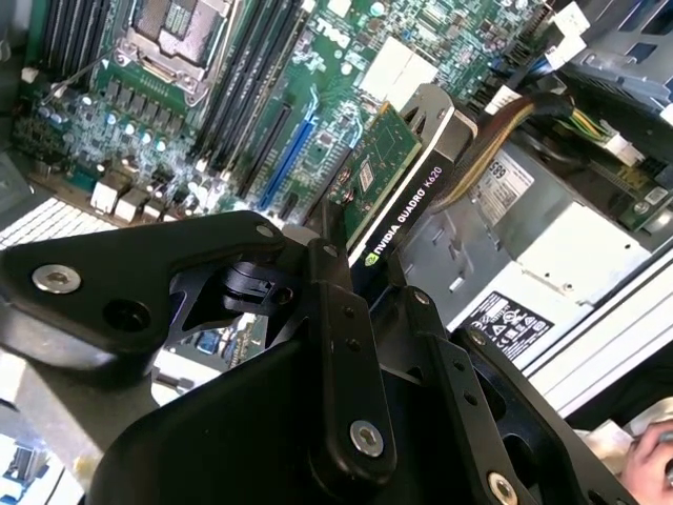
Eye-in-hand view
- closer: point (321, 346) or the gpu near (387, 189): point (321, 346)
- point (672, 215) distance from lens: 0.239 meters
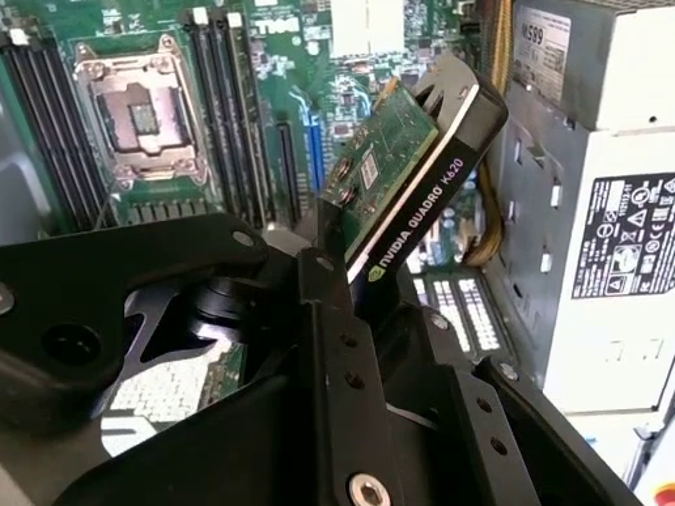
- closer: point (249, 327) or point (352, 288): point (249, 327)
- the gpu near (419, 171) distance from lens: 0.124 meters
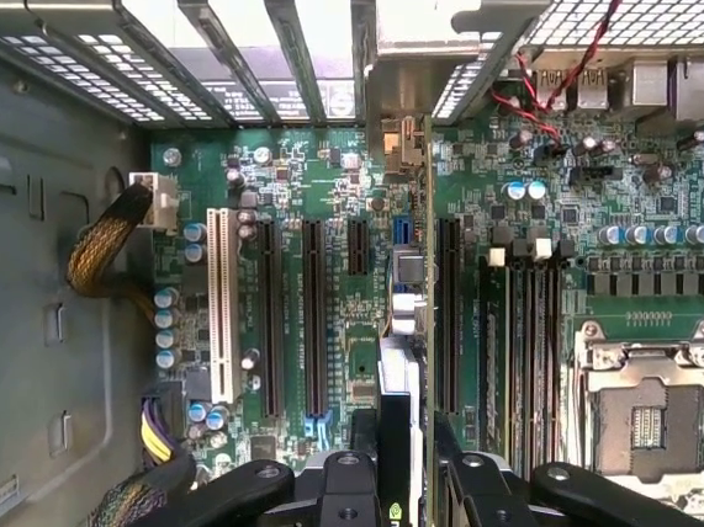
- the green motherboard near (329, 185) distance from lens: 0.223 meters
